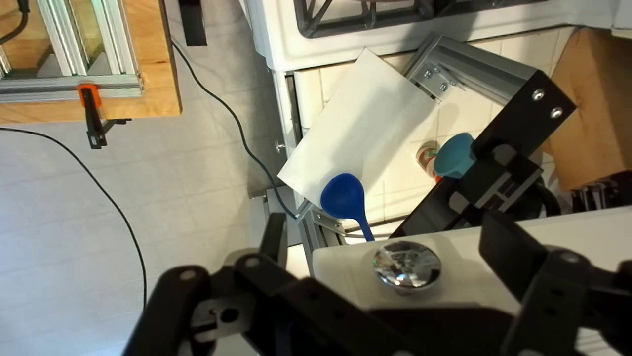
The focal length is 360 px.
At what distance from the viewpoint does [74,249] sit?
1779 mm

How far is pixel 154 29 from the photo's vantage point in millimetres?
603

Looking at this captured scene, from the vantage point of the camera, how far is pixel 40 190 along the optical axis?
159.5cm

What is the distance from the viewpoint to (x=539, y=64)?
0.686 metres

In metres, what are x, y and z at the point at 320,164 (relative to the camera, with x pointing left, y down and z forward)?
(-0.004, -0.029, 0.665)

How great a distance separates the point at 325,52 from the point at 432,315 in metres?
0.565

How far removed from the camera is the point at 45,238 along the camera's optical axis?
171.7 cm

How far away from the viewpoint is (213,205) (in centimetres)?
177.9

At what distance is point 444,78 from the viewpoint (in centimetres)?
60.3

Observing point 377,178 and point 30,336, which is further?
point 30,336

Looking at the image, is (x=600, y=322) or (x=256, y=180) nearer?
(x=600, y=322)

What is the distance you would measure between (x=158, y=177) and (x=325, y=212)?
1211 mm

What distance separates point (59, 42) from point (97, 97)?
0.308 feet

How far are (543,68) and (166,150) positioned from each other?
1426 mm

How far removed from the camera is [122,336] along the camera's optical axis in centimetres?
213.1

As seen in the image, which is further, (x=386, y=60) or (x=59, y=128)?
(x=59, y=128)

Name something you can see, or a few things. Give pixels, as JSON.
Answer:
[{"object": "chrome knob", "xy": [406, 266]}]

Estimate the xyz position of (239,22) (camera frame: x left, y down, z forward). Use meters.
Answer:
(0.302, -0.603, 1.389)
